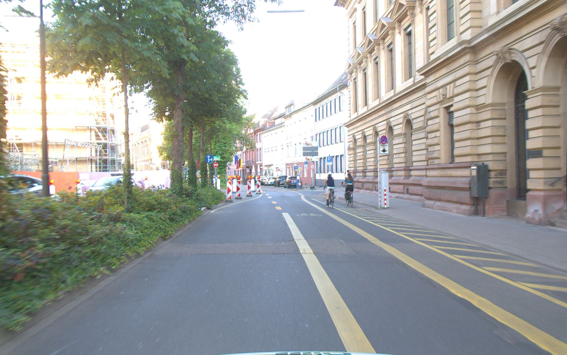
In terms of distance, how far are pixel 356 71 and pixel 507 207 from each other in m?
25.0

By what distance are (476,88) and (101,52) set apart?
12.3m

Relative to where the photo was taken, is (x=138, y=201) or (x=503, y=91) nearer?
(x=138, y=201)

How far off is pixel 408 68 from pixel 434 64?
25.9 ft

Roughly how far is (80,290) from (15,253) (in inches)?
35.1

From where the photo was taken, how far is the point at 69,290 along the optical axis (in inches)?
227

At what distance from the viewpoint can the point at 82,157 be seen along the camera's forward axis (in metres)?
63.1

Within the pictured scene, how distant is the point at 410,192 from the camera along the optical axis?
1013 inches

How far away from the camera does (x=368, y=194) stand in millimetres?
32652

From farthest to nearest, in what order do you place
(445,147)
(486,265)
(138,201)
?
(445,147), (138,201), (486,265)

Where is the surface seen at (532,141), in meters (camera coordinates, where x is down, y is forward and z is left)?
(-0.89, 13.47, -6.88)

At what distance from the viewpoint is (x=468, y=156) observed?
55.9 ft

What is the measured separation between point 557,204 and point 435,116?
776cm

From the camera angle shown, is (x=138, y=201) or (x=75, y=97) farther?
(x=75, y=97)

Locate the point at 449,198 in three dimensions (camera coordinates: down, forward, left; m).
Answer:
(0.86, 18.35, -6.21)

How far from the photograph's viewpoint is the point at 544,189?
13.1 m

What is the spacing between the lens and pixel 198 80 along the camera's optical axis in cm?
1669

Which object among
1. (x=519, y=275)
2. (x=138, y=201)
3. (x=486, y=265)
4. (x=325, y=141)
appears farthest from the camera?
(x=325, y=141)

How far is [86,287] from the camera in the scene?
6391mm

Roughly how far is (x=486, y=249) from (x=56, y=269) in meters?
8.13

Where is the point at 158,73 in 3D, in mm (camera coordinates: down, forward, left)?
(-3230, 15941, 4343)

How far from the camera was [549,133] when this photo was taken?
1298 centimetres

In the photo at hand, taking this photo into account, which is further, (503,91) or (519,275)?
(503,91)
